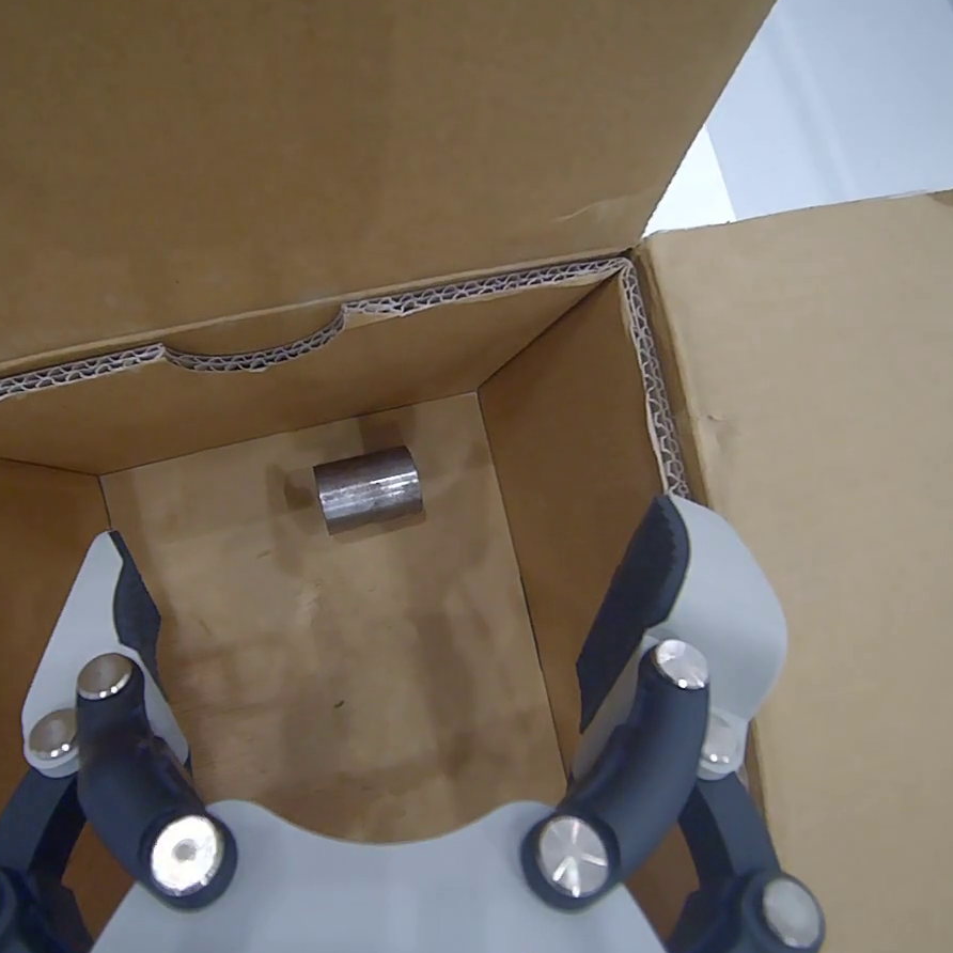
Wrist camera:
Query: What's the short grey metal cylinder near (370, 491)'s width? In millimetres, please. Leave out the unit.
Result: 37
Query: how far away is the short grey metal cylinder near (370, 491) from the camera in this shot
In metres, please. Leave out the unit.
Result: 0.262
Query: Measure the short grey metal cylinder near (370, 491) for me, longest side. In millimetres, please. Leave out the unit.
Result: 52
